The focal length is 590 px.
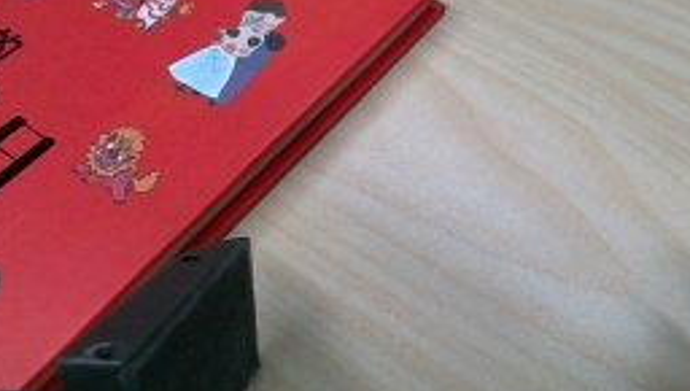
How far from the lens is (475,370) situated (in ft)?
0.317

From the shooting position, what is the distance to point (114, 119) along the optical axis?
121 millimetres

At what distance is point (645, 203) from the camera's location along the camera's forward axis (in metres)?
0.110

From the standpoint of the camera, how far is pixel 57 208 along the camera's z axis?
11.1 cm

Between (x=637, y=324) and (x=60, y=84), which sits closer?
(x=637, y=324)

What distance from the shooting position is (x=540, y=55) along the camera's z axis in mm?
134

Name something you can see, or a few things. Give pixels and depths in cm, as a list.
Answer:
- red picture book (14, 79): 13.0 cm

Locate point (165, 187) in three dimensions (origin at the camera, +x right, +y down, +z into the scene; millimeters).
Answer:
(-32, -1, 112)

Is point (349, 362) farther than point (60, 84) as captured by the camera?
No

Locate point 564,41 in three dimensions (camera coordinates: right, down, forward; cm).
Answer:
(5.2, -3.7, 13.6)

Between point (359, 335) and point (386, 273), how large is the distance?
1.3cm

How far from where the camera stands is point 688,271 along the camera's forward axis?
101mm

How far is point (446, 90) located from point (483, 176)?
25mm

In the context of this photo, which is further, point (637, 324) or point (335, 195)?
point (335, 195)

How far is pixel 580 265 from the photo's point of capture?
0.105 metres

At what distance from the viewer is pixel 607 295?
10.1 centimetres

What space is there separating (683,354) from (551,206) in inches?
1.43

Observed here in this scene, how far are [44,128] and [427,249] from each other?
0.254 feet
